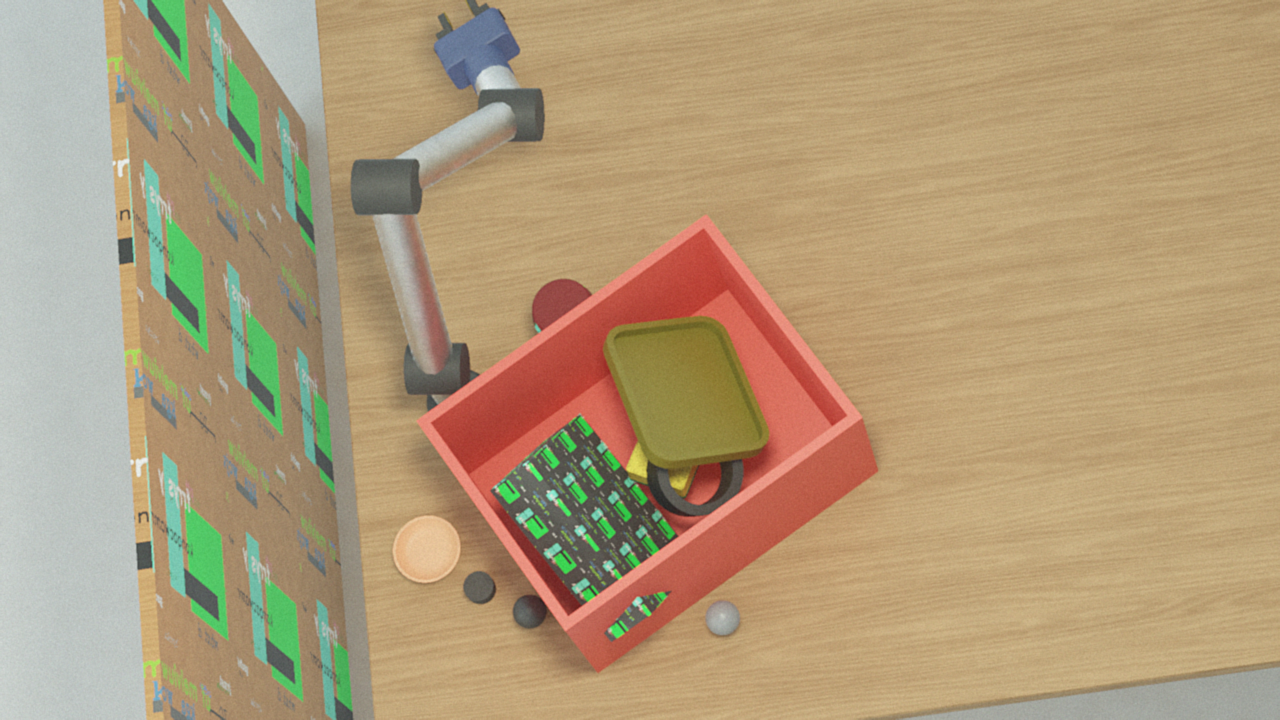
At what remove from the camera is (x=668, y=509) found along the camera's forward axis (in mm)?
3687

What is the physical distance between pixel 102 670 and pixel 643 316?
135.0 centimetres

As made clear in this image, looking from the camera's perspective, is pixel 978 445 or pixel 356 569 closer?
pixel 978 445

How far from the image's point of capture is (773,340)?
3.787 m

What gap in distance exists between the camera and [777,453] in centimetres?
381.4

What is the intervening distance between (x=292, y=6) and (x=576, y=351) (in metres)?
1.473

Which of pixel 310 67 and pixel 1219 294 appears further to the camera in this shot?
pixel 310 67

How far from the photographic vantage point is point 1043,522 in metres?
3.745

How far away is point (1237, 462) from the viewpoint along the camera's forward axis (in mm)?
3732

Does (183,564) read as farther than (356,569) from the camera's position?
No

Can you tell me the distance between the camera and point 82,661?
15.662ft

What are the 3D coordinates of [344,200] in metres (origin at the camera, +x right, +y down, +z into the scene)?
(-0.361, -0.195, 3.997)

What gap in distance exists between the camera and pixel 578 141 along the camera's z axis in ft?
13.038

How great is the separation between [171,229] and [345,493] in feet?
2.711

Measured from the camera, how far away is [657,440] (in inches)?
143.07

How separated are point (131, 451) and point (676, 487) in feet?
2.096

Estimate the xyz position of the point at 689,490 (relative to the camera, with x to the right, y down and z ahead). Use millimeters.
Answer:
(58, 152, 3817)
